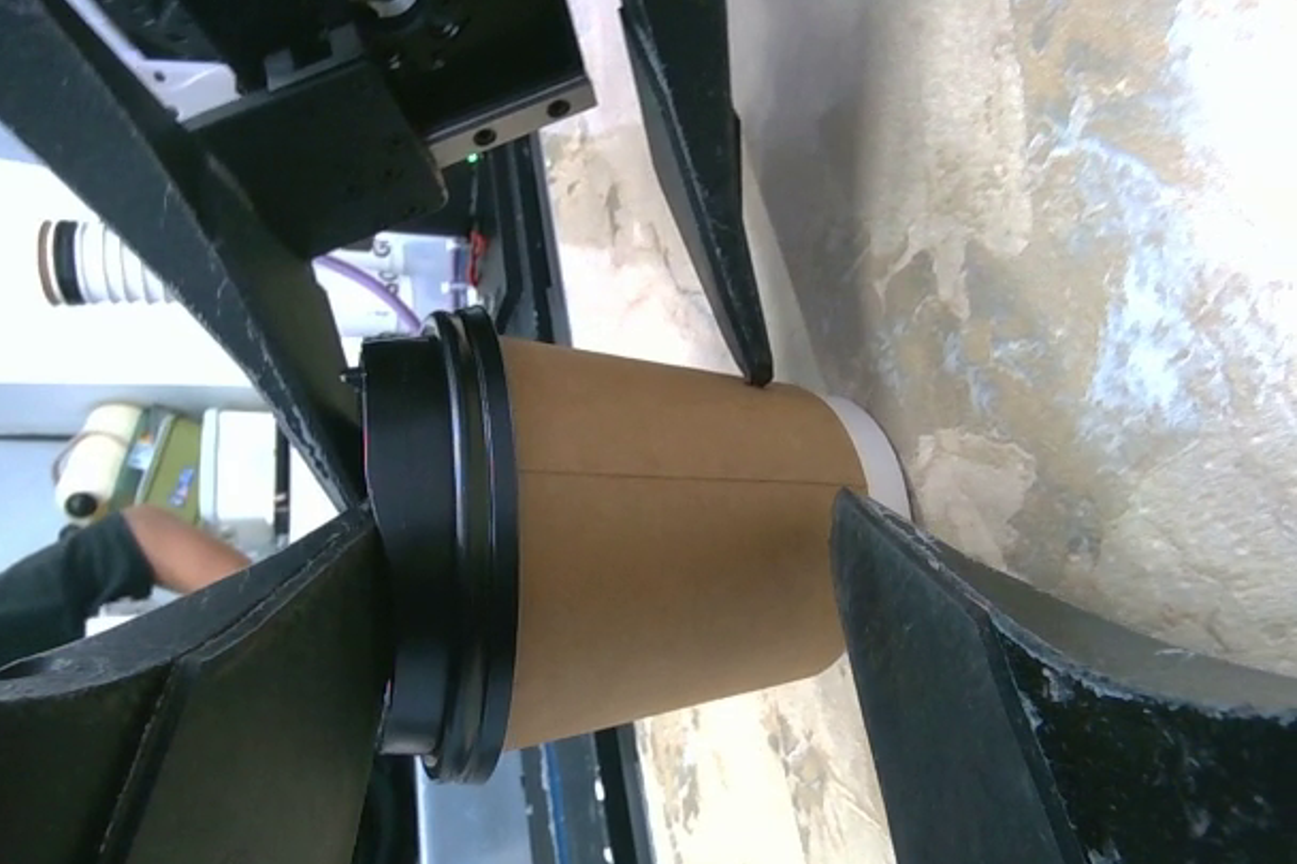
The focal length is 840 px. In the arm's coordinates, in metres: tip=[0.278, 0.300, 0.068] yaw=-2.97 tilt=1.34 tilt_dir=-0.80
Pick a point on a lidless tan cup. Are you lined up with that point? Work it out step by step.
Lidless tan cup: at (636, 572)
Spot straight below the gripper: (901, 498)
Offset right in the image ≈ 0.010 m, ignoring height (the point only appears left of the landing spot because of the viewpoint)
Offset up in the image ≈ -0.011 m
Image right, in the arm's axes = (cos(yaw), sin(yaw)) = (cos(-2.97), sin(-2.97)) = (-0.985, -0.171)
Image up, in the arm's axes = (-sin(yaw), cos(yaw)) = (0.171, -0.985)
Move = offset right * image right + offset up * image up = 0.010 * (-0.985, -0.171) + (-0.011) * (0.171, -0.985) = (-0.012, 0.009) m
New position = tip + move = (0.278, 0.300) + (-0.012, 0.009) = (0.266, 0.309) m
Length of the move = sqrt((-0.012)^2 + 0.009^2) = 0.015 m
Lined up (within 0.02 m)? 0.015 < 0.02, so yes
